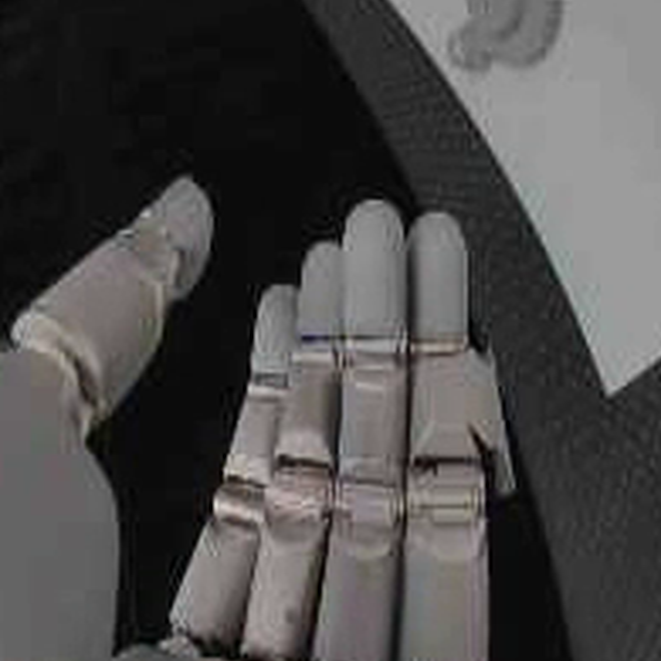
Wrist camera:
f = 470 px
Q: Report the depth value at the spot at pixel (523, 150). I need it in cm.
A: Approximately 23.6 centimetres.
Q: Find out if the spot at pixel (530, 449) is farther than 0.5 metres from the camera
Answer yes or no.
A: No.
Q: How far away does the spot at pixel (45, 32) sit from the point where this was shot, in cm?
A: Approximately 105.3 centimetres.
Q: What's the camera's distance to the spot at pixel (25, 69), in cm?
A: Approximately 100.5 centimetres.
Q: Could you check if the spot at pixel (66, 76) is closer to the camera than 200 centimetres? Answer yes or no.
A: Yes.
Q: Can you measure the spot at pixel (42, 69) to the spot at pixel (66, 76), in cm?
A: Approximately 8.9 centimetres.
